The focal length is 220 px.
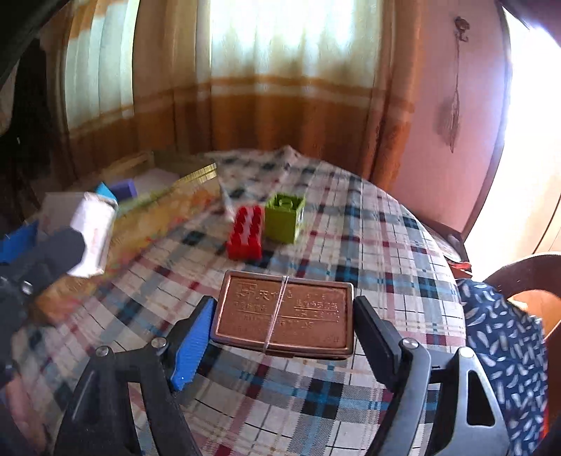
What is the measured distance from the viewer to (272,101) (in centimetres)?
55.3

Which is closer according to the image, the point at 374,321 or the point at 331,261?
the point at 374,321

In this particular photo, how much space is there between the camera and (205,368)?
0.117m

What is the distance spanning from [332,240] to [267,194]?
12.5 cm

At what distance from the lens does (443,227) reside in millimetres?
703

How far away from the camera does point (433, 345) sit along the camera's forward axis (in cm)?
12.0

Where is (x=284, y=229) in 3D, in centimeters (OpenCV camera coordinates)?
(0.1, -1.2, 20.6)

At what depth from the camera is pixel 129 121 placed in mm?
644

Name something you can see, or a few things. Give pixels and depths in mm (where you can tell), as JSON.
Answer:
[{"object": "flat copper tin", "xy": [284, 316], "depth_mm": 104}, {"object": "green brick", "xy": [284, 218], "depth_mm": 198}, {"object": "checked cloth", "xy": [368, 246], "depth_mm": 214}, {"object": "patterned blue cushion", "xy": [501, 333]}, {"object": "red brick", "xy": [245, 232], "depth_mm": 205}]

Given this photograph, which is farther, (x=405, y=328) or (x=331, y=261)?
(x=331, y=261)

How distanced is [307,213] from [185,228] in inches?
5.85

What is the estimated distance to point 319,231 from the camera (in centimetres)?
23.6

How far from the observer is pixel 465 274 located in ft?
1.622

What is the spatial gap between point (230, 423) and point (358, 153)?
66.2 cm

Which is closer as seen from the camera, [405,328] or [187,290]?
[405,328]

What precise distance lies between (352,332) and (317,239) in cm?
13.7

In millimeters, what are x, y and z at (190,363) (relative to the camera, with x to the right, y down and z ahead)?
(-38, 50, 73)

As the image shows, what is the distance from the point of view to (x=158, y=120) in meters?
0.596
